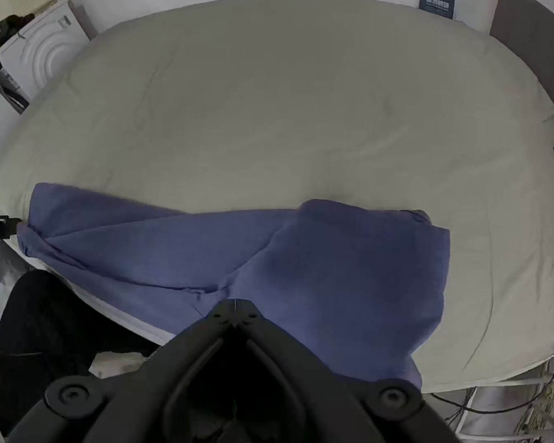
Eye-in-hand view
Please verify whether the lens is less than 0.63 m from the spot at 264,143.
yes
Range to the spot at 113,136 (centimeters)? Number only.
34.2
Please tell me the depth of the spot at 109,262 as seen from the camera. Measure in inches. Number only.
9.4
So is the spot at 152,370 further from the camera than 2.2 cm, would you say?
yes
